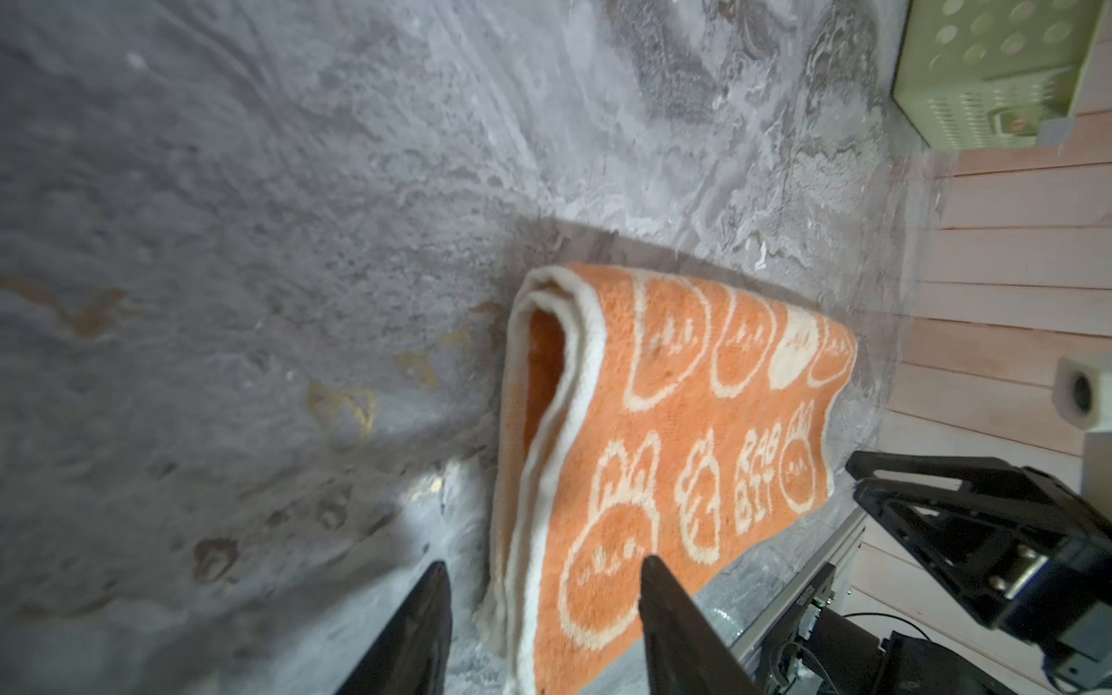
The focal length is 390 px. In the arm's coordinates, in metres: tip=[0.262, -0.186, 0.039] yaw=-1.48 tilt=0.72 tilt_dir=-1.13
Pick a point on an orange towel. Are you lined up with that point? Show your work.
Orange towel: at (673, 384)
Where the gripper would land, going straight down: (506, 548)
Error right in the picture ≈ 0.064 m
Error up in the picture ≈ 0.031 m
Picture right, in the arm's axes = (cos(yaw), sin(yaw)) = (cos(-1.48), sin(-1.48)) = (0.091, -0.996)
Picture up, in the arm's axes = (-sin(yaw), cos(yaw)) = (0.996, 0.091)
Move = error right × picture right + error up × picture up = 0.064 × (0.091, -0.996) + 0.031 × (0.996, 0.091) = (0.037, -0.061) m
New position = tip + move = (0.262, -0.186) + (0.037, -0.061) = (0.299, -0.247) m
Distance to move = √(0.037² + (-0.061)²) = 0.071 m
Lined up (within 0.02 m)? 0.071 ≥ 0.02, so no
